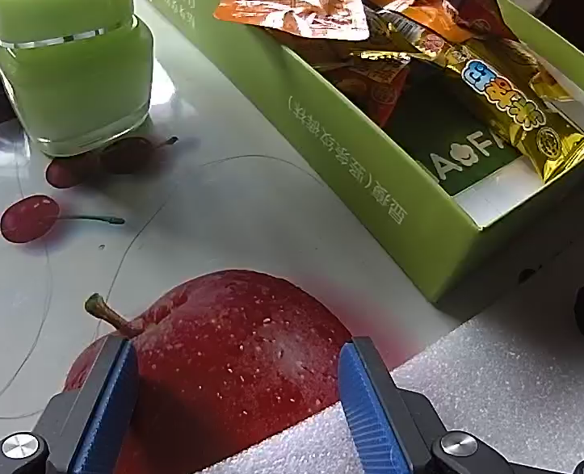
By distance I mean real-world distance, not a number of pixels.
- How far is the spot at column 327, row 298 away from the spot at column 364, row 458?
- 5.7 cm
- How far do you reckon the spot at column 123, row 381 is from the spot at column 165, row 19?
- 18.9 cm
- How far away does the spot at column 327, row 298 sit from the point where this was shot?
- 14.5 cm
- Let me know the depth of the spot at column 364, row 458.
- 9.6 cm
